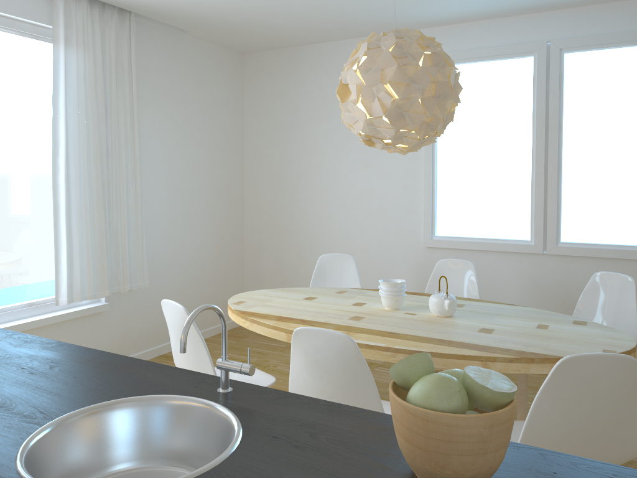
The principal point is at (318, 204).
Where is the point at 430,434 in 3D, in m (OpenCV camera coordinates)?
(0.17, 0.35, 0.83)

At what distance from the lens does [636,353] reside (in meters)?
2.41

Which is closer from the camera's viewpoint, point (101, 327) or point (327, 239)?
point (101, 327)

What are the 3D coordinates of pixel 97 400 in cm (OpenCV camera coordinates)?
(-49, 44, 123)

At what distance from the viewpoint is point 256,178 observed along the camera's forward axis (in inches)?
214

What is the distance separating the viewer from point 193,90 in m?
4.84

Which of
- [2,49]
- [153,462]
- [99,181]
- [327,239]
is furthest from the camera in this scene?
[327,239]

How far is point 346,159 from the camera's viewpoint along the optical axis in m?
4.95

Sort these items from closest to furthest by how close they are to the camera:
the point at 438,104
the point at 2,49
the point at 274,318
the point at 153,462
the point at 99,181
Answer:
the point at 153,462
the point at 438,104
the point at 274,318
the point at 2,49
the point at 99,181

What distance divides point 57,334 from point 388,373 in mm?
2361

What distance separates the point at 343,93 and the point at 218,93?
2.64 meters

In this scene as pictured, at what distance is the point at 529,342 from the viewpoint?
2.45 meters

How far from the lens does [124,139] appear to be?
4.10 m

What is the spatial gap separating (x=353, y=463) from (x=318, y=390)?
1162mm

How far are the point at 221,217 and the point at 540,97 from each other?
9.70 ft

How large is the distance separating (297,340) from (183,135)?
3.09 metres

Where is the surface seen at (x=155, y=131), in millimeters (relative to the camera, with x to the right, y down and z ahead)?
(-1321, -594, 4470)

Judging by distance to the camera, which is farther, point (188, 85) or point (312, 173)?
point (312, 173)

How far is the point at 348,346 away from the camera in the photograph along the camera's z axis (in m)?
1.97

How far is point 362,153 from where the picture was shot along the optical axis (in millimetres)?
4870

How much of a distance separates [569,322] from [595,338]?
291 mm

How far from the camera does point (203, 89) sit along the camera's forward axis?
16.3 ft
